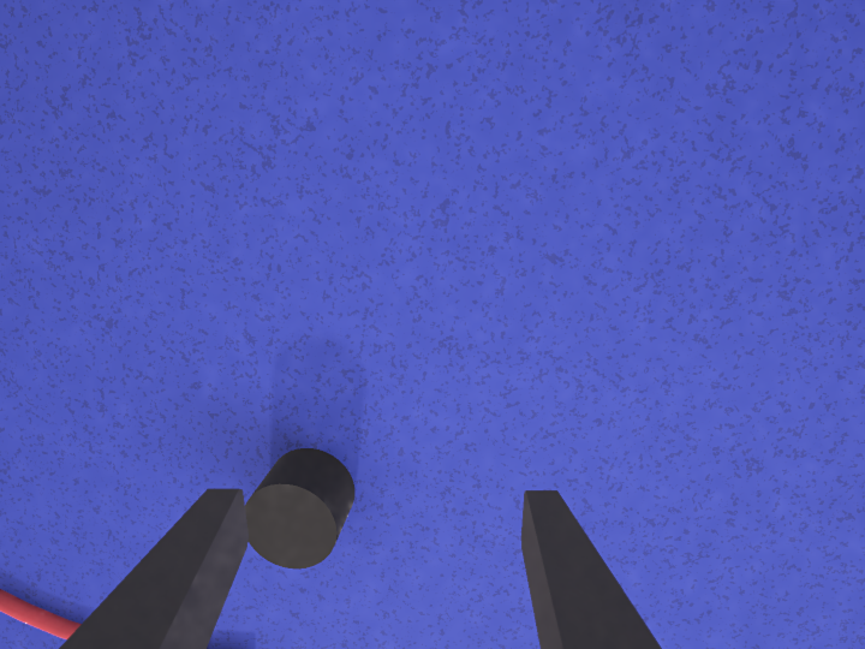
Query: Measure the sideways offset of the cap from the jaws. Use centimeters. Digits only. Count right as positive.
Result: -2.9
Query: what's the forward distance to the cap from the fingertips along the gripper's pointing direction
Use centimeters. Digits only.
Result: 4.3
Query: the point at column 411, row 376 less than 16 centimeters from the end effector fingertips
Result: yes
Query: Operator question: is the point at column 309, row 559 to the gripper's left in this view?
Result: yes
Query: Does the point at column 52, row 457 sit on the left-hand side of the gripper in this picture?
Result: yes
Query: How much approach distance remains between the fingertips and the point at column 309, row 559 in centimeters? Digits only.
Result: 4.1
